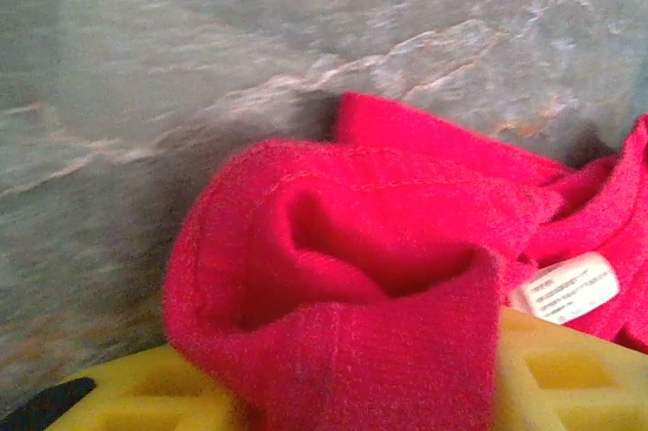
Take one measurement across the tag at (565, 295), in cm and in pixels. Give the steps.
True span ≈ 1.5 cm
Edge pixels: (553, 267), (576, 317)
Span in pixels = √((576 − 553)² + (317 − 267)²) = 55 px
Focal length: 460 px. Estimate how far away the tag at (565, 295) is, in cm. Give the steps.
Distance from the camera = focal length × true span ÷ span in pixels = 460 × 1.5 ÷ 55 = 12.5 cm
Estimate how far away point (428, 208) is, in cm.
9.0
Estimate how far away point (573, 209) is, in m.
0.140
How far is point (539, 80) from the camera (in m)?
0.149
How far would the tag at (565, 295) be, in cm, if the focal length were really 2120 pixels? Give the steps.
Distance from the camera = focal length × true span ÷ span in pixels = 2120 × 1.5 ÷ 55 = 57.8 cm
